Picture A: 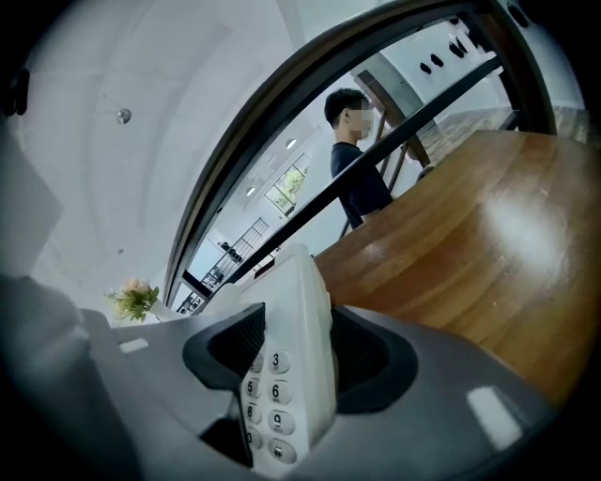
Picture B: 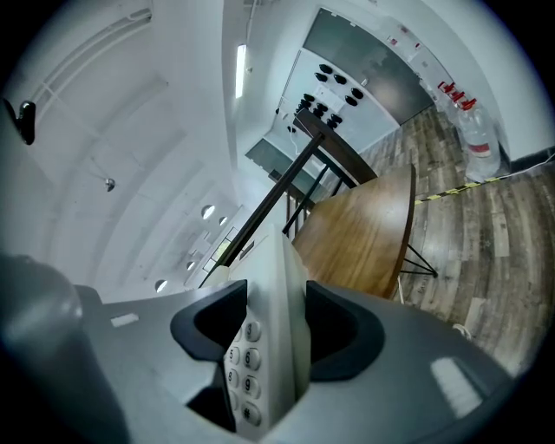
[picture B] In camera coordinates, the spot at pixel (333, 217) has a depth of 62 centimetres.
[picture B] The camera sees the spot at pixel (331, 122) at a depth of 284 centimetres.
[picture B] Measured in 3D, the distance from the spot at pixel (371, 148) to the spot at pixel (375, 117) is 77 centimetres.
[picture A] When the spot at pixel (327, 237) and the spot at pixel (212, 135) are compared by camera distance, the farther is the spot at pixel (327, 237).
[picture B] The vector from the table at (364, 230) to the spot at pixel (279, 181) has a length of 78 centimetres.
